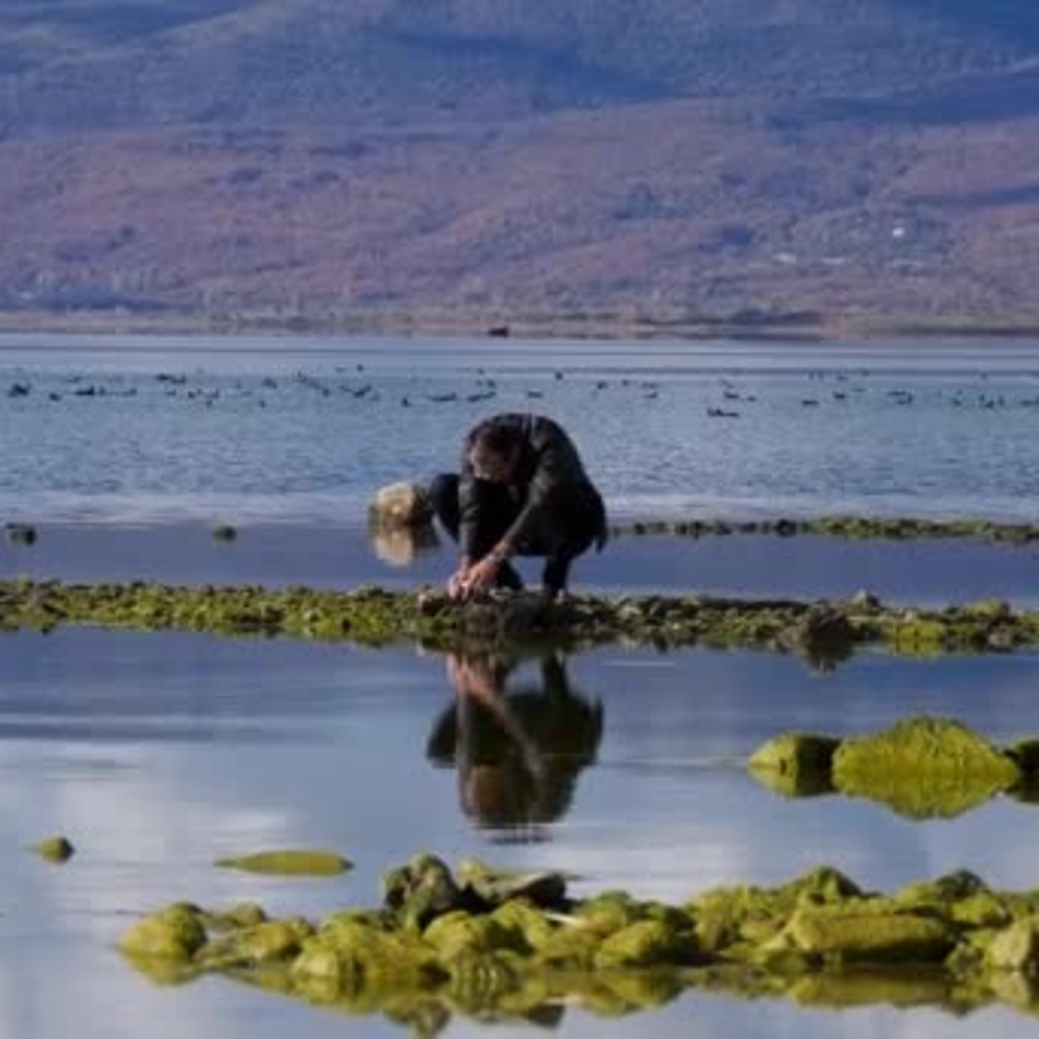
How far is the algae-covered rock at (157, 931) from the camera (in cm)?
1671.9
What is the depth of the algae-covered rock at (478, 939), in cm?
1648.4
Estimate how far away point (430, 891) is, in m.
16.906
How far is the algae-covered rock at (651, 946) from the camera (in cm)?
1648.4
